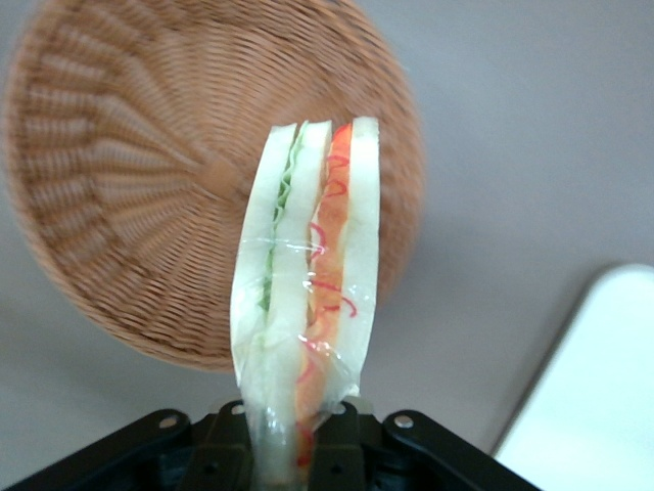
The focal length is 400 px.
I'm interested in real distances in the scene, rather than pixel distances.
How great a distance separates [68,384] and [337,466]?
0.407 metres

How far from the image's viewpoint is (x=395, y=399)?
36.9 cm

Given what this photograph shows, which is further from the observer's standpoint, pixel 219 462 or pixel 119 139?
pixel 119 139

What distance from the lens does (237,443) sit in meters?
0.099

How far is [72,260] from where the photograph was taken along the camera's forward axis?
306 millimetres

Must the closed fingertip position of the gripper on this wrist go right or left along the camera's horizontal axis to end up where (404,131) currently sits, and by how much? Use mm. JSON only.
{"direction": "right", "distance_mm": 59}

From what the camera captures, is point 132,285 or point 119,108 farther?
point 132,285

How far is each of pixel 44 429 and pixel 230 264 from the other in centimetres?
28.3

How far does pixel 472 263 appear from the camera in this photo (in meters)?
0.328

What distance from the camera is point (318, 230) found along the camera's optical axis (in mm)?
140

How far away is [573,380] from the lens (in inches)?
13.75

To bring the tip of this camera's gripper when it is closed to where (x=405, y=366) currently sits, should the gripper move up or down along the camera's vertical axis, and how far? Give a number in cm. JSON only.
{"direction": "down", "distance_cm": 5.2}

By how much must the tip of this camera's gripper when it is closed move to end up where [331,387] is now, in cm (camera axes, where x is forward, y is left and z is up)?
(-4.7, -1.3, 1.2)

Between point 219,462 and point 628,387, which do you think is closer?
point 219,462

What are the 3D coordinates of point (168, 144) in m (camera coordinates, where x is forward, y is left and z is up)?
(0.308, 0.126, 0.083)

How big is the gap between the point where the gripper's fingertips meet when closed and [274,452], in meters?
0.057

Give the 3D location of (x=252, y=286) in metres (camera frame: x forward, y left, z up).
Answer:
(0.130, 0.025, -0.012)

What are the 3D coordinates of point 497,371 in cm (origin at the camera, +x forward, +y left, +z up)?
(35.4, -15.0, -10.8)

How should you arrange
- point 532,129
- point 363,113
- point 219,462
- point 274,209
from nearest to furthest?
point 219,462 → point 274,209 → point 363,113 → point 532,129

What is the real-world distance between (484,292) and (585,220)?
0.312 ft

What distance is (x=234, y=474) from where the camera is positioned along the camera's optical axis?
0.086 meters

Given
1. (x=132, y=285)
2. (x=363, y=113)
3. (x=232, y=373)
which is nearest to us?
(x=363, y=113)

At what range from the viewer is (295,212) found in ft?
0.473

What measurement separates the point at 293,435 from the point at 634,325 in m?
0.349

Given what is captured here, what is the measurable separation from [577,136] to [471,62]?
9.8 cm

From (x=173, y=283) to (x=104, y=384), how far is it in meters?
0.144

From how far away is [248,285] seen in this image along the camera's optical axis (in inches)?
5.13
